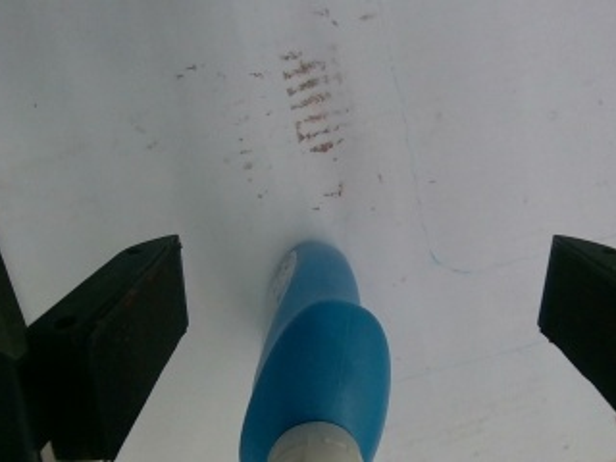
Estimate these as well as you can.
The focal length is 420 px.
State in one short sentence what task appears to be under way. A gripper seems to be positioned to grasp a blue bottle.
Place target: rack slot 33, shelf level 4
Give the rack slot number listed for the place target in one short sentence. The place target is rack slot 33.
hey which is further back, the spot at pixel 461,409 or the bottle at 320,368 The spot at pixel 461,409
please estimate depth for the spot at pixel 216,384
[cm] 32.2 cm
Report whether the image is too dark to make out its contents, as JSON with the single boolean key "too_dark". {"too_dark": false}
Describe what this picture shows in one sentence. A blue bottle with a whitish tip sits between two black gripper fingers over a white surface with brown smudges and faint lines.
